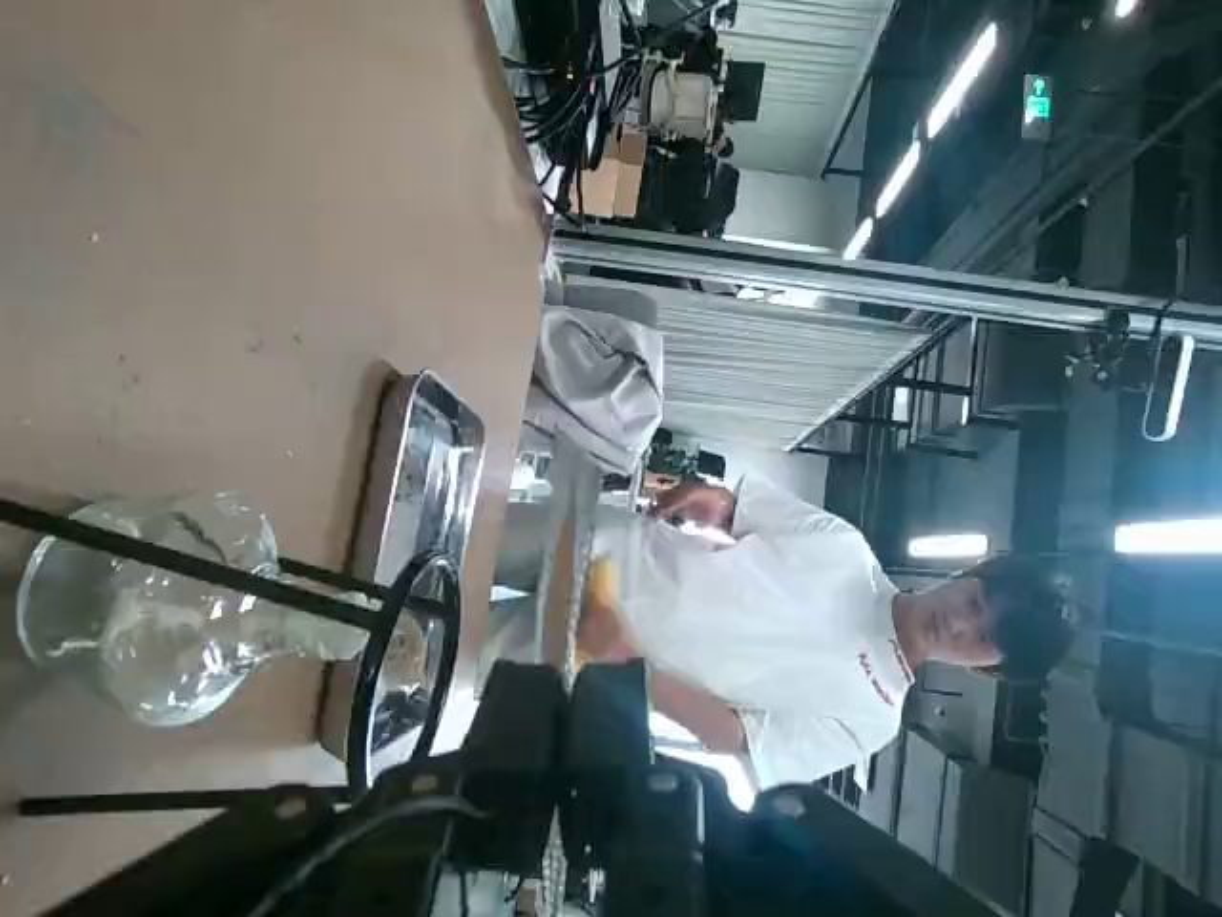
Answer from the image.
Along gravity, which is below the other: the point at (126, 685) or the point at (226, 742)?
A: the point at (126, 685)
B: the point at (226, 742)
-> B
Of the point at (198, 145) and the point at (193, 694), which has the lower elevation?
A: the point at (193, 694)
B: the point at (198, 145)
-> B
